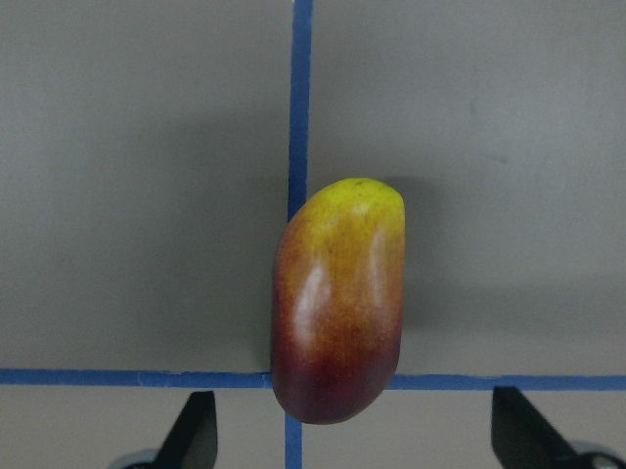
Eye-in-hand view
how long is the mango actually, not in the image
Use centimetres. Round it. Number only.
11
What's the depth of the mango in this frame (centimetres)? Round it. Number only.
19
Measure the width of the mango from the image. Use centimetres. Round it. Number only.
6
